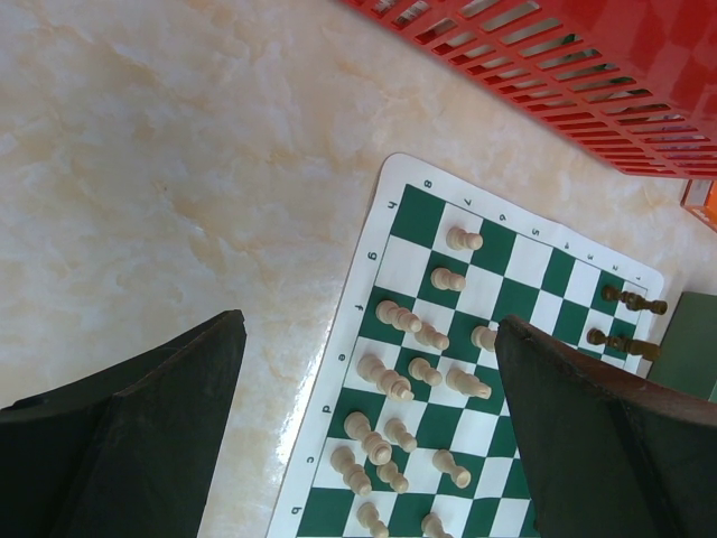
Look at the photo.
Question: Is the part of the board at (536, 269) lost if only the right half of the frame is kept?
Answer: no

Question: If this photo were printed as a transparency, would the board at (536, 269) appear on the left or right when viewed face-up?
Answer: right

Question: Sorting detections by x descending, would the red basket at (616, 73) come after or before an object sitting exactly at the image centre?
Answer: before

